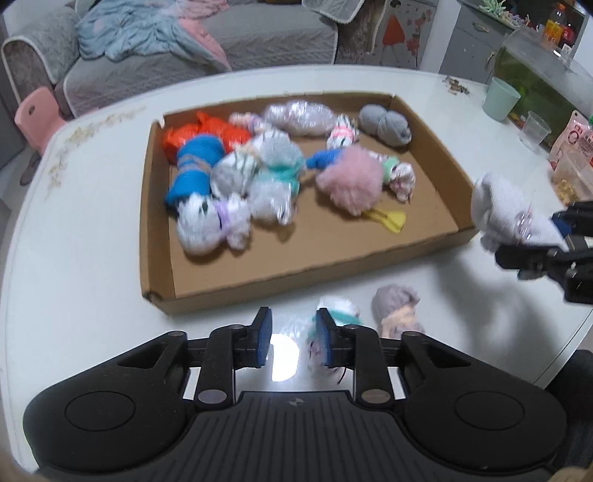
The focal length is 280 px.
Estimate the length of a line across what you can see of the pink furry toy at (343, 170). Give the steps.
Actual span ≈ 6.9 cm
Edges: (324, 151), (376, 202)
Span in the image = √((376 − 324)² + (202 − 151)²) = 73 px
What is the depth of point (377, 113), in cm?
31.3
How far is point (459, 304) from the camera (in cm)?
23.4
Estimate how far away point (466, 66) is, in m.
1.016
